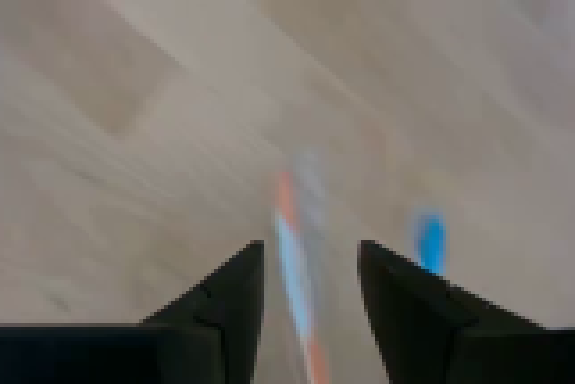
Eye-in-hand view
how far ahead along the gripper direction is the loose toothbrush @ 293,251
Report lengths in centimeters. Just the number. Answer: 6.5
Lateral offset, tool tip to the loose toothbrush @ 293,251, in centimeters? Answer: left by 0.3
